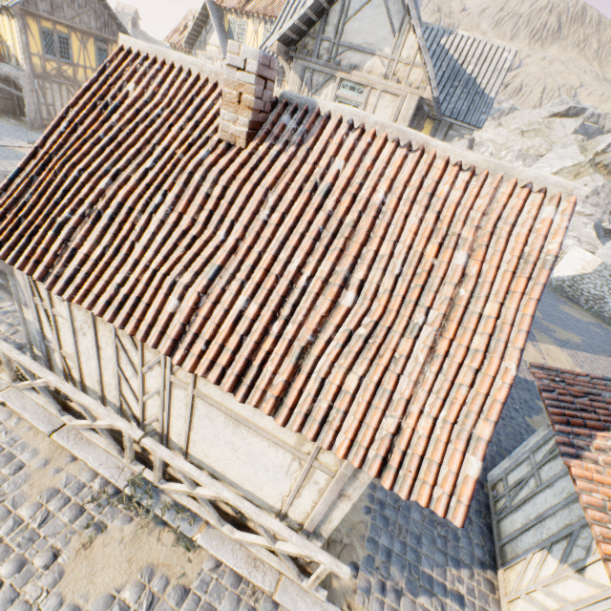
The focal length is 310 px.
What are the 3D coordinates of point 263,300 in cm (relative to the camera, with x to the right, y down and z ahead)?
(-54, -7, 388)

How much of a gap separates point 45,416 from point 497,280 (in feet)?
25.4

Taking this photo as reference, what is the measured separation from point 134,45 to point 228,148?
2983 millimetres

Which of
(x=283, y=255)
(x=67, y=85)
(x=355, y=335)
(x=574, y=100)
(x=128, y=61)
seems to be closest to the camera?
(x=355, y=335)

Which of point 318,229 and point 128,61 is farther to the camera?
point 128,61

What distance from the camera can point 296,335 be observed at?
3752 millimetres

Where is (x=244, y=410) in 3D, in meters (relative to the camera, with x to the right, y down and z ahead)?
(-0.77, 1.35, 3.90)

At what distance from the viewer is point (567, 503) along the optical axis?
16.1ft

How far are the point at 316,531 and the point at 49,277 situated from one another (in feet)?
17.4

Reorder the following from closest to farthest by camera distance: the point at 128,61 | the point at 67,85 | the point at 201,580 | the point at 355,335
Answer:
the point at 355,335
the point at 201,580
the point at 128,61
the point at 67,85

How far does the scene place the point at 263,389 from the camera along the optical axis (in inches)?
141

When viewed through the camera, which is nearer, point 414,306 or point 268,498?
point 414,306

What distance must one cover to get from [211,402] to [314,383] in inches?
58.5

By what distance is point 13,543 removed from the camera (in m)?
4.21

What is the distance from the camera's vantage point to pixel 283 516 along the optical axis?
455 centimetres

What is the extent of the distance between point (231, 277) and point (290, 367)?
143cm

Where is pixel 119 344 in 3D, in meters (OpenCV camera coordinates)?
(-2.63, 0.55, 4.33)

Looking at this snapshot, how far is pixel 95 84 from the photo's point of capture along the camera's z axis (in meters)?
5.30

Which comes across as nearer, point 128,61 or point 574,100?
point 128,61

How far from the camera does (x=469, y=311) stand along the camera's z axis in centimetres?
370

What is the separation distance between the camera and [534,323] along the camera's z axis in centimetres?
1597

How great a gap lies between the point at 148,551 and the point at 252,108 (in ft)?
21.8

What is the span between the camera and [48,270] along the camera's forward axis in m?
4.30
